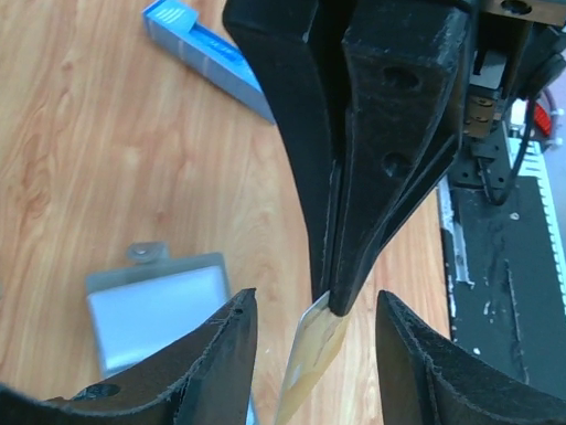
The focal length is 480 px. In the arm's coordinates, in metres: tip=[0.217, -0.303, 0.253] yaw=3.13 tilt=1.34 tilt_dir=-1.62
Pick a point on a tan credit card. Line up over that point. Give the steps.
Tan credit card: pixel (316, 346)
Going straight down, the gripper lands at: (265, 401)
Gap right in the picture ≈ 0.007 m
Gap up in the picture ≈ -0.005 m, ignoring height (the point only appears above the landing spot because of the viewpoint)
Picture right, in the arm's axes = (cos(yaw), sin(yaw)) = (cos(3.13), sin(3.13)) = (-1.000, 0.012)
Picture up, in the arm's axes = (-sin(yaw), cos(yaw)) = (-0.012, -1.000)
Move = gap right × picture right + gap up × picture up = 0.007 × (-1.000, 0.012) + (-0.005) × (-0.012, -1.000) = (-0.007, 0.005) m
Target = tip + move = (0.217, -0.303) + (-0.007, 0.005) = (0.210, -0.298) m
Distance to move = √((-0.007)² + 0.005²) = 0.009 m
Lined up to begin with (within 0.02 m)? 0.009 < 0.02, so yes
